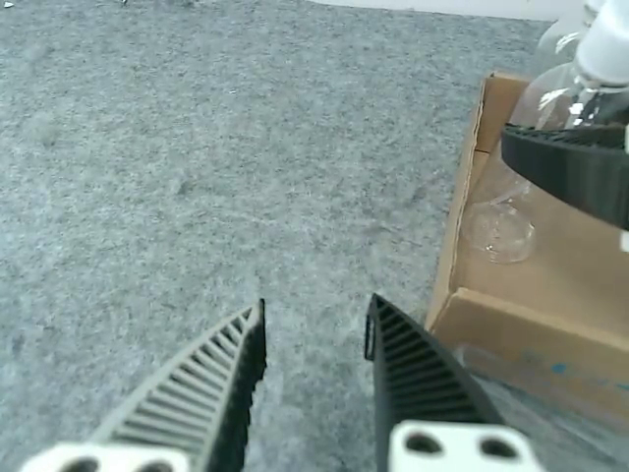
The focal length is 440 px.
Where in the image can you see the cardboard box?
(454, 265)

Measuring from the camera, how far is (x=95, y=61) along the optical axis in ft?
1.216

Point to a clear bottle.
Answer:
[549, 98]

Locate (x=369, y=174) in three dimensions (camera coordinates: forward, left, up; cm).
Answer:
(29.7, -3.6, 4.4)

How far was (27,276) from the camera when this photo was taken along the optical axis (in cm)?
24.7

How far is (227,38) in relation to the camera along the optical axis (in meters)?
0.394

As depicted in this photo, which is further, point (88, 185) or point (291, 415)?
point (88, 185)

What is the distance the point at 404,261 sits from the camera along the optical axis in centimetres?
25.6

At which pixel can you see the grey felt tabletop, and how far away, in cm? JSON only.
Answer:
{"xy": [197, 147], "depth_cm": 30.8}

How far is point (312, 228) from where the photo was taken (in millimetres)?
267

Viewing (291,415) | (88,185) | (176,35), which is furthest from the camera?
(176,35)

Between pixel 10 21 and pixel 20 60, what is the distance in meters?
0.074

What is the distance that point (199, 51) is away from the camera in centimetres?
38.1

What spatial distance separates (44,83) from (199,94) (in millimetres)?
125

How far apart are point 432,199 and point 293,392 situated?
0.150 meters

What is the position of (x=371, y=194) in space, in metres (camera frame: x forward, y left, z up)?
(0.286, -0.036, 0.030)

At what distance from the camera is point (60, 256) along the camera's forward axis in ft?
0.838

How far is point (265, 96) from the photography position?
34.5cm

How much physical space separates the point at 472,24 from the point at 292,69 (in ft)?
0.618

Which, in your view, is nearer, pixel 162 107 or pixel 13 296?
pixel 13 296
